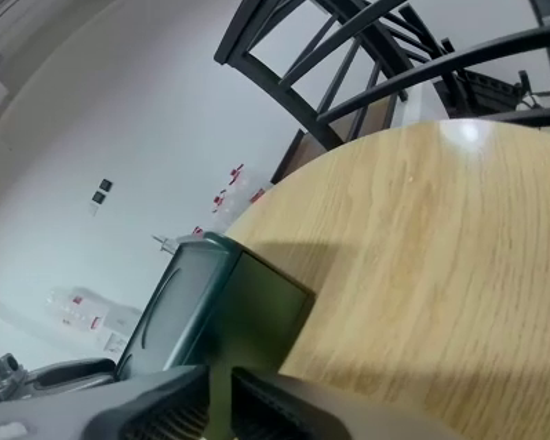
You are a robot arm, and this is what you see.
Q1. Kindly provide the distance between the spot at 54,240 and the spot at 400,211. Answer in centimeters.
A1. Estimated: 196.8 cm.

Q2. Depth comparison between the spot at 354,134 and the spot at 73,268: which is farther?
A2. The spot at 73,268, by depth.

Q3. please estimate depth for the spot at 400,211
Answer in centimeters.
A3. Looks like 13.6 cm.

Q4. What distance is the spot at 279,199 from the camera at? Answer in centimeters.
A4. The depth is 28.7 cm.

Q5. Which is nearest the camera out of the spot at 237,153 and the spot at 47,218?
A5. The spot at 47,218 is the nearer one.

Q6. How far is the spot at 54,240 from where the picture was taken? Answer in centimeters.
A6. Approximately 104.3 cm.

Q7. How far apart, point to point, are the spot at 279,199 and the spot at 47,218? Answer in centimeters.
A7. The distance is about 186.4 cm.

